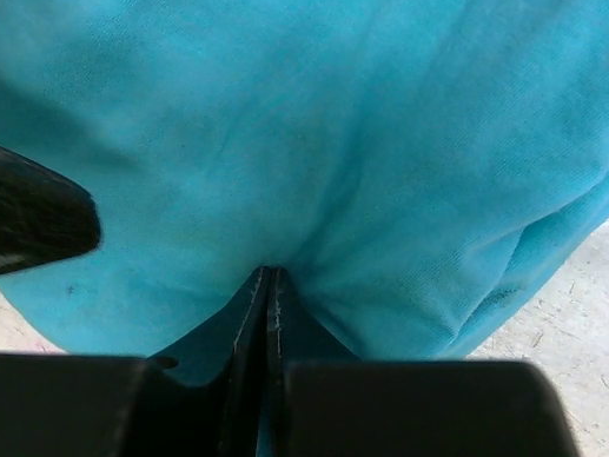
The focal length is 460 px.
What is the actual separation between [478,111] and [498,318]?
0.06 m

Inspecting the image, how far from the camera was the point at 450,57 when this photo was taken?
0.11 metres

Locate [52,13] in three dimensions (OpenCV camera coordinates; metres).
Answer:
(-0.071, -0.060, 0.126)

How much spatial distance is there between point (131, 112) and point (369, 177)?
0.07 m

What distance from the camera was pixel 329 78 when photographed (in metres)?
0.12

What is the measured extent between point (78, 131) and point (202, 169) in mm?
38

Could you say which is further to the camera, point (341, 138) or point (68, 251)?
point (341, 138)

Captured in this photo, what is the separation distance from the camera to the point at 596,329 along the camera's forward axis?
0.465ft

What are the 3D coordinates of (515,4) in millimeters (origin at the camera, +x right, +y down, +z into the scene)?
(48, -51, 106)

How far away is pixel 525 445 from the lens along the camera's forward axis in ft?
0.10

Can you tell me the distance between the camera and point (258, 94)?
0.413ft

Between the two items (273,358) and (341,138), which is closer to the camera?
(273,358)

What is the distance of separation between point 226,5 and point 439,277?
3.52 inches

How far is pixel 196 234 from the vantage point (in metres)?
0.14

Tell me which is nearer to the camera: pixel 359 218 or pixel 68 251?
pixel 68 251

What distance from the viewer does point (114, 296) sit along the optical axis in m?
0.15

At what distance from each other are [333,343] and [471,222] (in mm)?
48

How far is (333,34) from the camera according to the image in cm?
12.0

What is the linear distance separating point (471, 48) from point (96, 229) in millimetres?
93

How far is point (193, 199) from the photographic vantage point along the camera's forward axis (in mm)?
134

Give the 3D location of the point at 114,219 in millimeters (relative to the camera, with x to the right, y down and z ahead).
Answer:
(-59, -3, 140)
